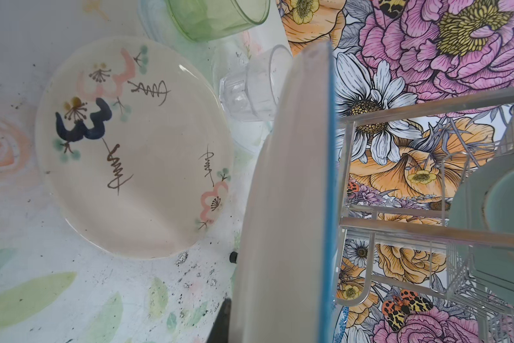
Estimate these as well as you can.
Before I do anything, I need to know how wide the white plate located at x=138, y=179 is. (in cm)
Maybe 18.5 cm.

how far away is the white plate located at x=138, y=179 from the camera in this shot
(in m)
About 0.219 m.

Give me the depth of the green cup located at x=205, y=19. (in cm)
Maybe 22.4 cm.

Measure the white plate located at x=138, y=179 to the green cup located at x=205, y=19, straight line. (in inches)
Looks like 6.6 in.

